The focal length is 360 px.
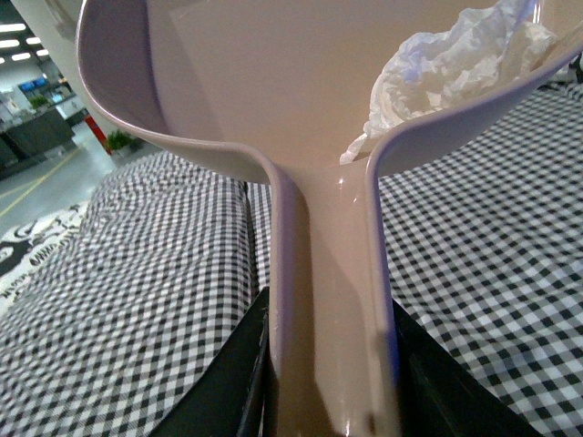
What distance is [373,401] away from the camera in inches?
3.02

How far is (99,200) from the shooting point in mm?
1020

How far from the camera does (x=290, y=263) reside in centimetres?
9.2

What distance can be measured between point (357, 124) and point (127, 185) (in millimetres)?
995

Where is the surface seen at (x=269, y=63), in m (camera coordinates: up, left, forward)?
(0.087, 0.012, 0.196)

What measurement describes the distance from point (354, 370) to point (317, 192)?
52 mm

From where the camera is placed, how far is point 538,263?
1.529ft

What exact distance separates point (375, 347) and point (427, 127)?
0.193 feet

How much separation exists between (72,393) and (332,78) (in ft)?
0.554

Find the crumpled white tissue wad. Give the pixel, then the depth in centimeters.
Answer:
[446, 67], 14.0 centimeters

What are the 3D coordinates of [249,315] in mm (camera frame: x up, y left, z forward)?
(-22, 10, 89)

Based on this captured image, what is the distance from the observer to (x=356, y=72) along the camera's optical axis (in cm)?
17.9

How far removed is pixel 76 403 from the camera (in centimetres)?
6.2

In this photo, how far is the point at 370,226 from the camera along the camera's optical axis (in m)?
0.090

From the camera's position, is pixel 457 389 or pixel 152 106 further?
pixel 152 106

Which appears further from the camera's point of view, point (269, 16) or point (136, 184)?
point (136, 184)

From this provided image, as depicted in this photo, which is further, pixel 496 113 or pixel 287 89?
pixel 287 89

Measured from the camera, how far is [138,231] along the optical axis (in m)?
0.817
